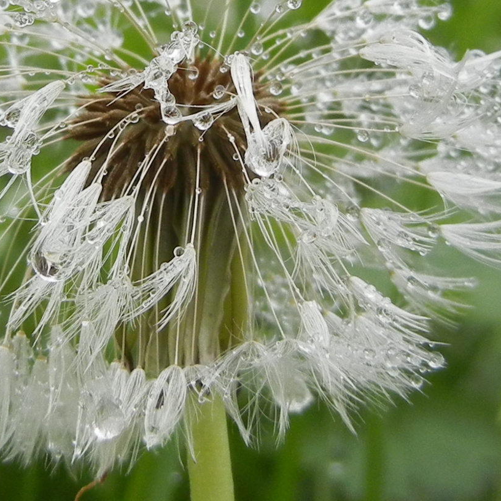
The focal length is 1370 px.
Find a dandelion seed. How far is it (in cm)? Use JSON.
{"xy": [177, 180], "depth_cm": 7.8}
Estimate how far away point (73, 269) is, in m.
0.072
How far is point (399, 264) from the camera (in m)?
0.079
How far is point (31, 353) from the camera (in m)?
0.077
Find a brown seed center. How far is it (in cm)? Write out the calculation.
Location: (163, 145)
Opposite edges: (69, 159), (279, 113)
Span in the image = √((279 − 69)² + (159 − 113)²) = 215 px
Actual span ≈ 1.2 cm
Distance from the camera = focal length × actual span ÷ span in the image = 1370 × 1.2 ÷ 215 = 7.6 cm
